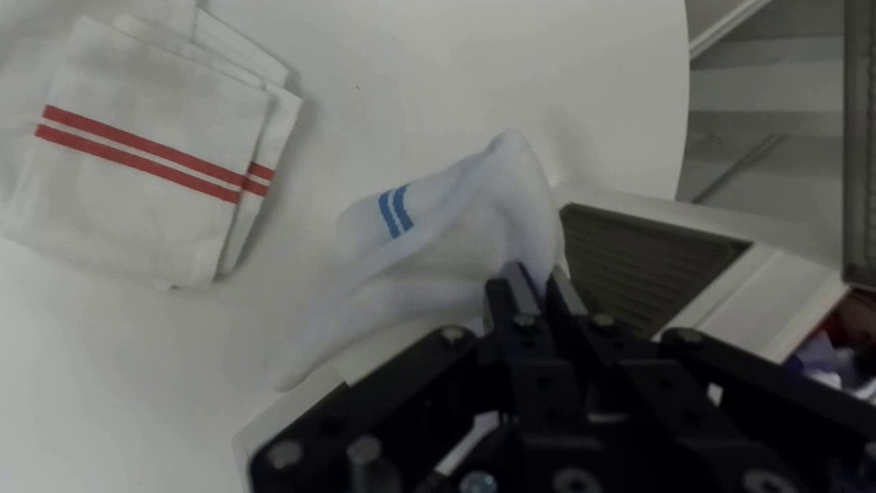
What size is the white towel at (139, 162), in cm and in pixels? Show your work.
True span ~ 16.7 cm
Opposite edges: (100, 271), (177, 56)
Span in the image = sqrt((177 - 100)**2 + (271 - 56)**2) = 228 px
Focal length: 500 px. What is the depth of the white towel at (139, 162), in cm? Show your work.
Depth = focal length * true span / span in the image = 500 * 16.7 / 228 = 36.6 cm
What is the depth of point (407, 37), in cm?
46.3
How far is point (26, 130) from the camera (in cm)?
35.4
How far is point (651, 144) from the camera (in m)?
0.632
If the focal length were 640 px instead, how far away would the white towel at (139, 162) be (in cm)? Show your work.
Depth = focal length * true span / span in the image = 640 * 16.7 / 228 = 46.9 cm
